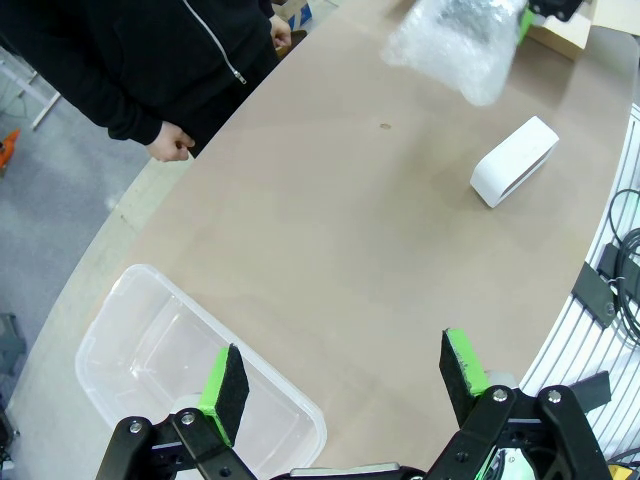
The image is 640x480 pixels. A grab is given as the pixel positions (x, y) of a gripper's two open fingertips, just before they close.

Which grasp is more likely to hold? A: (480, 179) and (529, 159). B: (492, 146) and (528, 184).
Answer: B

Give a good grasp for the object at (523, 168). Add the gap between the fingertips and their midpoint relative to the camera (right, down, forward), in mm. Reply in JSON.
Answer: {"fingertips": [[496, 143], [532, 179]], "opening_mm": 70, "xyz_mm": [263, -112, 429]}

